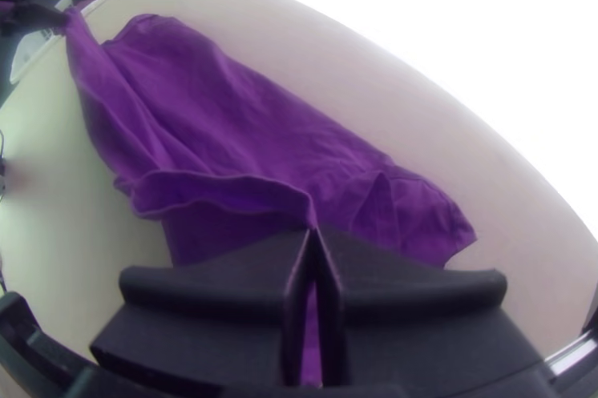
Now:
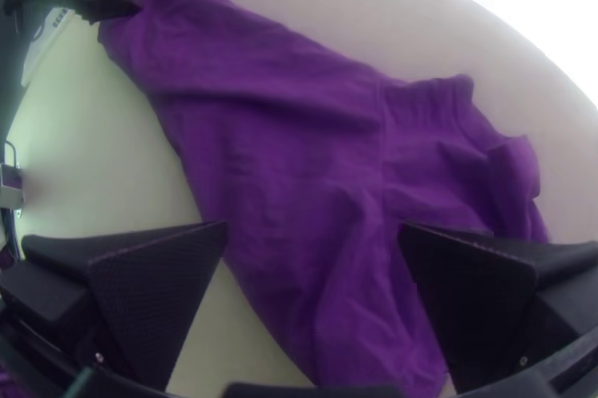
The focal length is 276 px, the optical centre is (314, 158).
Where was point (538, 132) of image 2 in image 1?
[442, 148]
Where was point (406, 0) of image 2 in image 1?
[353, 59]
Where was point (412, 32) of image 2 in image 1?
[354, 82]
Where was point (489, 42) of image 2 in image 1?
[409, 89]
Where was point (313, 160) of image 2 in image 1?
[284, 158]
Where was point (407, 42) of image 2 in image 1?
[350, 89]
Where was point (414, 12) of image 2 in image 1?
[357, 68]
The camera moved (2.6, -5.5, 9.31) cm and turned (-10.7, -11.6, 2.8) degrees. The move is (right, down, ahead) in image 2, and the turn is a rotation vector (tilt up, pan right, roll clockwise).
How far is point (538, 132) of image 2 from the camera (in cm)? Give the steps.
In image 1: (442, 148)
Lens distortion: too large to triangulate
Depth by eye ~ 17.8 cm
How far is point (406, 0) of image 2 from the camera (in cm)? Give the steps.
In image 1: (353, 59)
Lens distortion: too large to triangulate
Depth by eye ~ 22.7 cm
